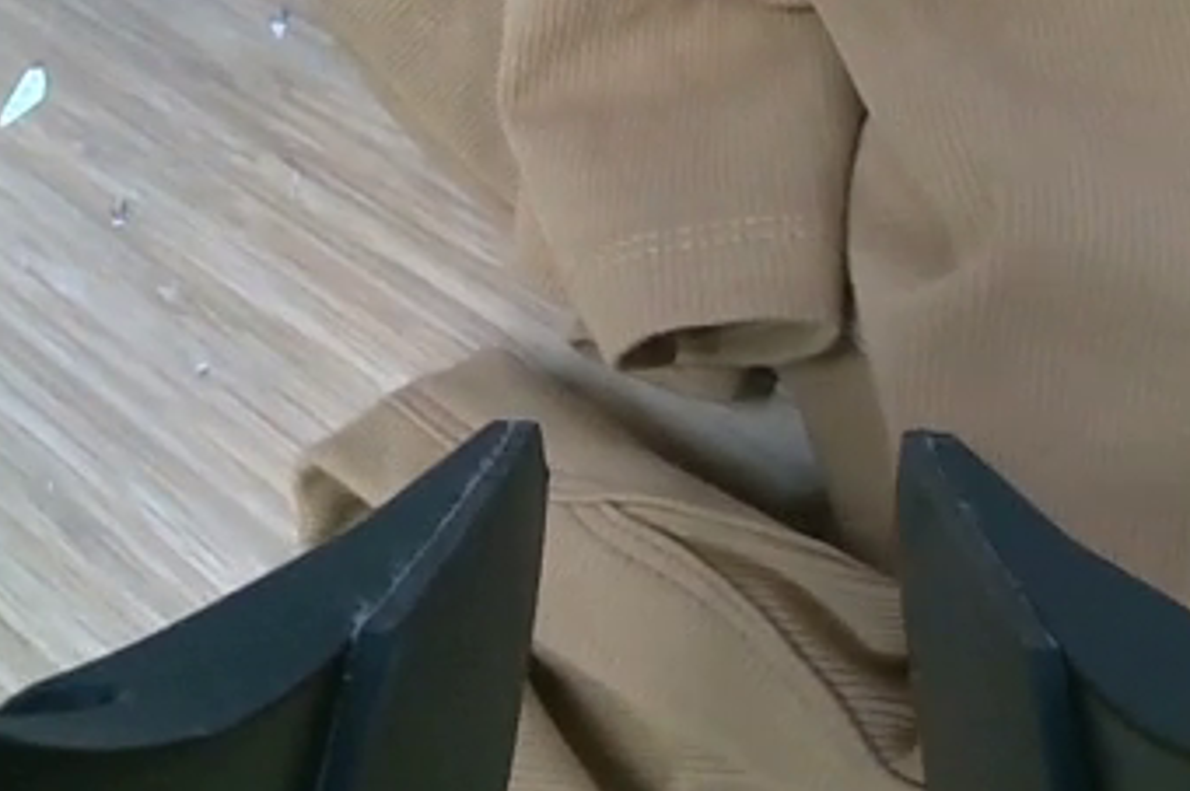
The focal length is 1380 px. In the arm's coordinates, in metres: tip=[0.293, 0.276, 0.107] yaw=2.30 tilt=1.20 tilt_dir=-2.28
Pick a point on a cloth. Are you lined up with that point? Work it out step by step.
Cloth: pixel (883, 15)
Going straight down, the gripper lands at: (815, 515)
Error right in the picture ≈ 0.012 m
Error up in the picture ≈ 0.072 m
Picture right, in the arm's axes = (cos(yaw), sin(yaw)) = (cos(2.30), sin(2.30)) = (-0.666, 0.746)
Picture up, in the arm's axes = (-sin(yaw), cos(yaw)) = (-0.746, -0.666)
Move = error right × picture right + error up × picture up = 0.012 × (-0.666, 0.746) + 0.072 × (-0.746, -0.666) = (-0.062, -0.039) m
New position = tip + move = (0.293, 0.276) + (-0.062, -0.039) = (0.231, 0.237) m
Length of the move = √((-0.062)² + (-0.039)²) = 0.073 m
Lined up (within 0.02 m)? 0.073 ≥ 0.02, so no
